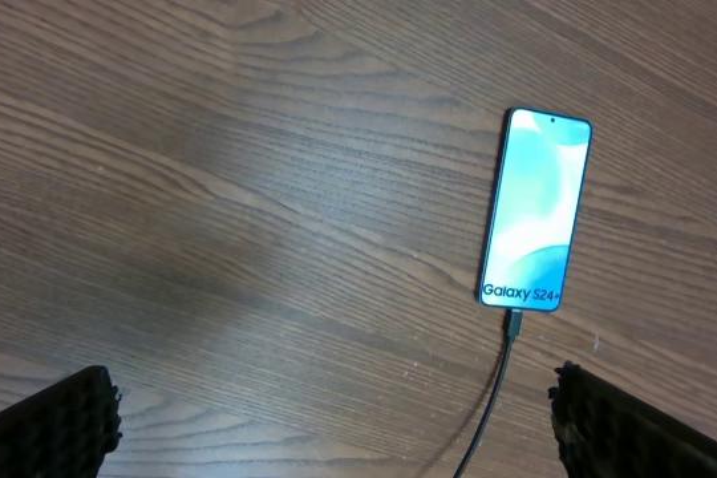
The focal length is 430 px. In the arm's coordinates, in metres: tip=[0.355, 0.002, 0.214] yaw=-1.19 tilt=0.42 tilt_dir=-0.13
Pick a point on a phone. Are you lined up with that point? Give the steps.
Phone: pixel (549, 137)
Spot straight below the gripper: (255, 257)
Offset right in the image ≈ 0.226 m
Offset up in the image ≈ 0.094 m
Image right, in the arm's axes = (cos(yaw), sin(yaw)) = (cos(-1.19), sin(-1.19)) = (0.372, -0.928)
Image up, in the arm's axes = (-sin(yaw), cos(yaw)) = (0.928, 0.372)
Move = offset right × image right + offset up × image up = 0.226 × (0.372, -0.928) + 0.094 × (0.928, 0.372) = (0.171, -0.175) m
Target = tip + move = (0.355, 0.002) + (0.171, -0.175) = (0.526, -0.173) m
Distance to move = √(0.171² + (-0.175)²) = 0.245 m
Lined up (within 0.02 m)? 0.245 ≥ 0.02, so no
